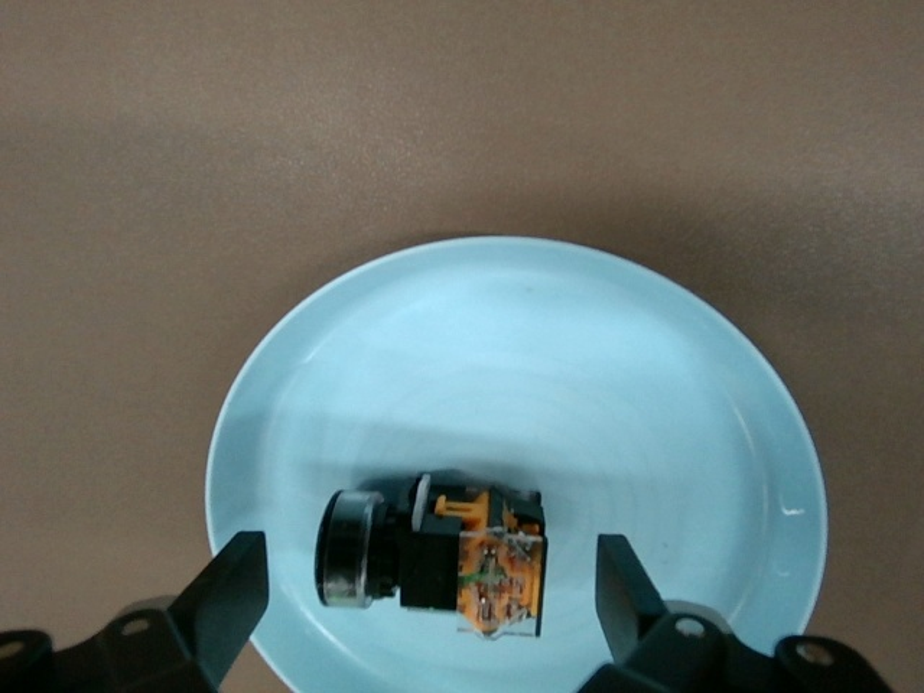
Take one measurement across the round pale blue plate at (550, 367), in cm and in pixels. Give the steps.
Real span ≈ 17.8 cm
Edges: (208, 465), (817, 465)
Span in pixels = 817 − 208 = 609 px
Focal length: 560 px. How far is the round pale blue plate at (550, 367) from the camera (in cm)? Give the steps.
Depth = focal length × real span ÷ span in pixels = 560 × 17.8 ÷ 609 = 16.4 cm
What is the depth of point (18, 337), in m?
0.191
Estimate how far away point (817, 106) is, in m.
0.146
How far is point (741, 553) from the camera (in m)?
0.172
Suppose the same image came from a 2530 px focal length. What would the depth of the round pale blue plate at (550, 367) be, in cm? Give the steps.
Depth = focal length × real span ÷ span in pixels = 2530 × 17.8 ÷ 609 = 73.9 cm
